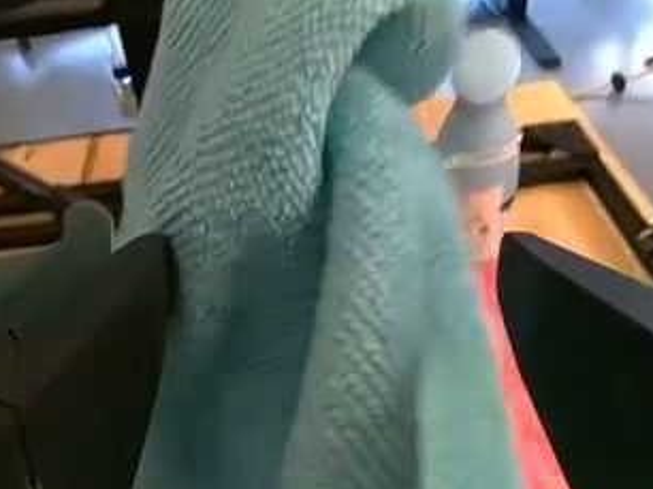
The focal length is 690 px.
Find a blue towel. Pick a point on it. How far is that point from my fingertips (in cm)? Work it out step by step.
Where the fingertips would meet: at (345, 260), depth ≈ 10.9 cm
Blue towel: at (308, 186), depth ≈ 9.8 cm
Ahead = object depth - fingertip depth = 9.8 - 10.9 = -1.1 cm
Right of the fingertips ≈ -0.6 cm
Down from the fingertips ≈ -1.2 cm
Total distance = √(ahead² + right² + down²) = √((-1.1)² + (-0.6)² + (-1.2)²) = 1.7 cm
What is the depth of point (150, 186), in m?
0.109
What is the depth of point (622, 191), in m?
0.668
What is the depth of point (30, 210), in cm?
73.6
